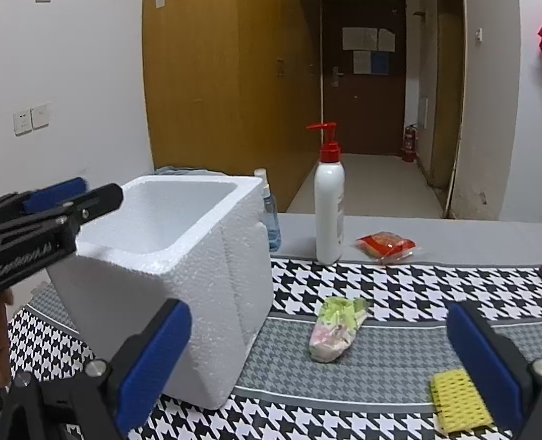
Query: Which of the two, the surface at <527, 111> or the surface at <236, 124>, is further from the camera?
Result: The surface at <236, 124>.
Query: Distance, the surface at <448, 209> to the surface at <237, 295>? Answer in m.
Result: Approx. 2.21m.
Query: Which of the surface at <127, 194> or the surface at <476, 60> is the shorter distance from the camera?
Result: The surface at <127, 194>.
Query: Where along the depth axis is the surface at <305, 0>, counting from the camera? Answer in m.
Result: Approx. 2.37m.
Query: How far does the surface at <237, 295> lie from the point of view of this shot? Answer in m.
Result: Approx. 0.27m.
Query: Estimate how far from the lens the surface at <448, 209> is. Answer in m.
Result: Approx. 2.02m.
